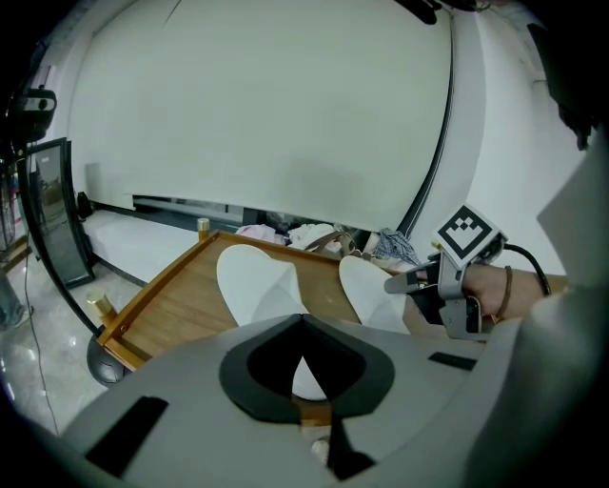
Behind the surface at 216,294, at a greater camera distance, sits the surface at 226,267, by 3.1 cm.
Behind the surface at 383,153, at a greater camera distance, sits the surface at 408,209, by 16.8 cm.
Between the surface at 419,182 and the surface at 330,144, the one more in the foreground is the surface at 330,144.
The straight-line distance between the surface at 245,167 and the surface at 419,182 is 89.3 cm.
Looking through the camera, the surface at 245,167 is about 55.6 cm away.
